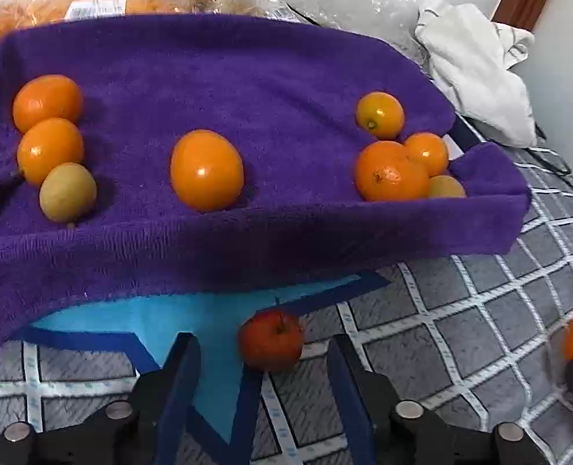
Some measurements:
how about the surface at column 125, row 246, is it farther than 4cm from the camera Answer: yes
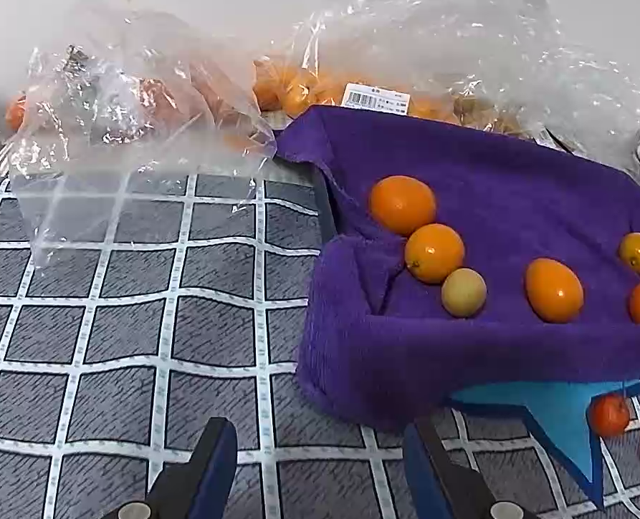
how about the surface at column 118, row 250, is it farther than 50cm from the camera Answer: no
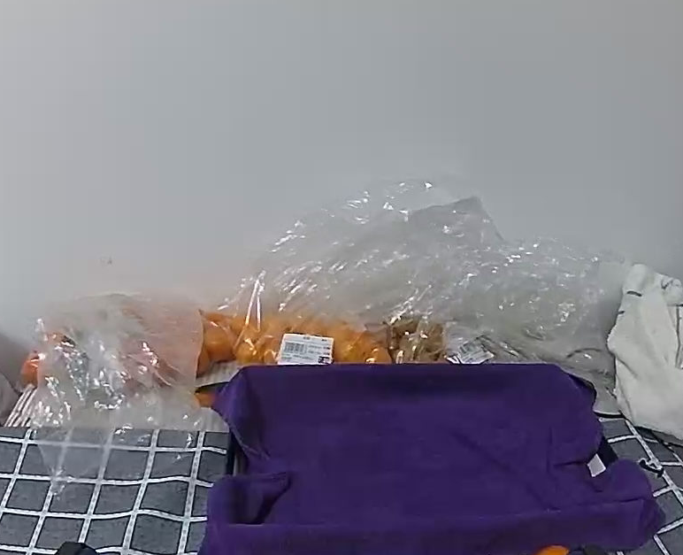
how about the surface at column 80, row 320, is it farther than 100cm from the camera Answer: no
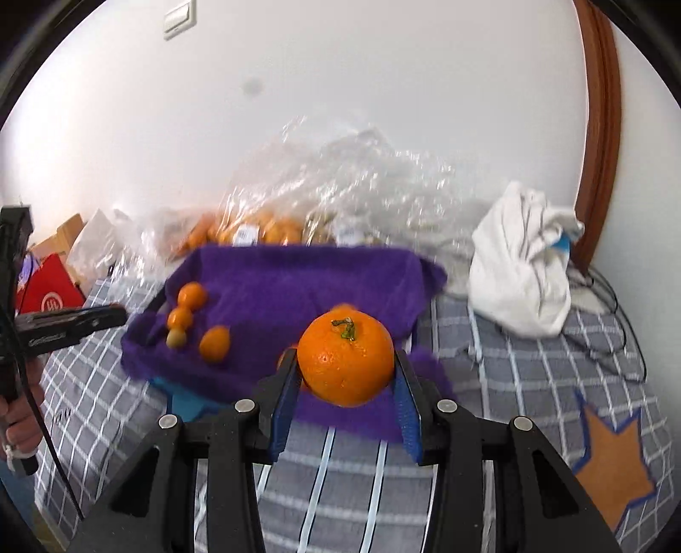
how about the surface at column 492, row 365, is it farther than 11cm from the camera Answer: yes
